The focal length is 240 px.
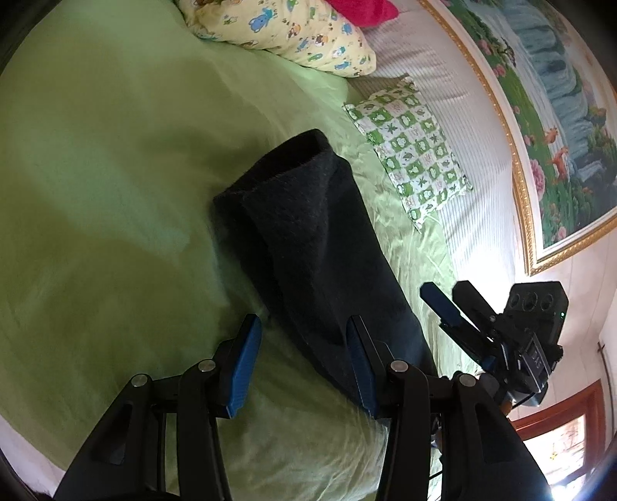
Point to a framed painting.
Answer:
(540, 116)

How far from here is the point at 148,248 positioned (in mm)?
82

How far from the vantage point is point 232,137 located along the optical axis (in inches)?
5.56

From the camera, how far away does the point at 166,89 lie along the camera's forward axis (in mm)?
98

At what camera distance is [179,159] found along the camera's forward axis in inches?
4.08

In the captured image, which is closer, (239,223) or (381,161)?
(239,223)

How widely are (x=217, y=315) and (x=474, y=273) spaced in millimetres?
877

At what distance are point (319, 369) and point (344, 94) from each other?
536mm

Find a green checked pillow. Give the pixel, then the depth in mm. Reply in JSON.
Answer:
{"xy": [413, 150], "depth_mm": 459}

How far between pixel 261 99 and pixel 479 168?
0.605 meters

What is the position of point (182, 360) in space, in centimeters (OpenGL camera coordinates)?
(-4.9, -4.1, -8.1)

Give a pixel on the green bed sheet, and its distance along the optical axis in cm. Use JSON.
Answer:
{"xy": [116, 193], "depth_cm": 7.3}

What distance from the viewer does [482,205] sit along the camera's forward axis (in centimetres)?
54.3

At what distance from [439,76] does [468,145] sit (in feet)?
0.647

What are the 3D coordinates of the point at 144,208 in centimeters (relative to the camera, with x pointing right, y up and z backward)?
(-6.8, 2.2, -8.4)

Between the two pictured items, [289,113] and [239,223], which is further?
[289,113]

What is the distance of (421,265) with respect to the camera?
52.7 centimetres

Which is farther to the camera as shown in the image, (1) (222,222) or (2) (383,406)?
(1) (222,222)

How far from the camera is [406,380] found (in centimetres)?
6.7

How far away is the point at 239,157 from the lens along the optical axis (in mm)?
141
